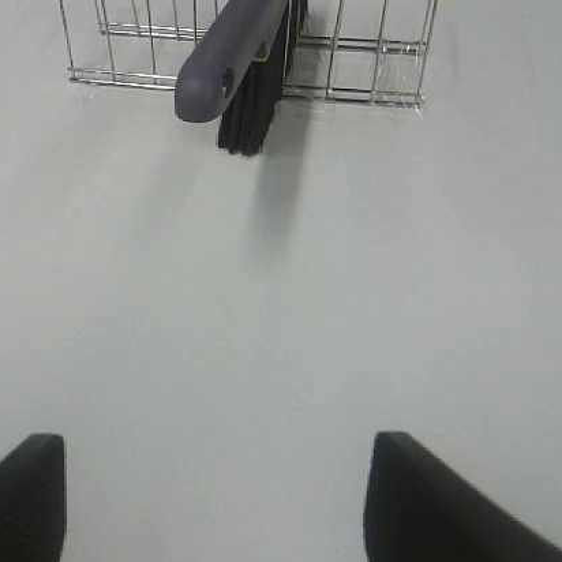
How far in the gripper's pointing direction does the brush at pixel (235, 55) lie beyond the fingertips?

28.6 centimetres from the fingertips.

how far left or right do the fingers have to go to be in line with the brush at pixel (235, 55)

Approximately 1.6 centimetres right.

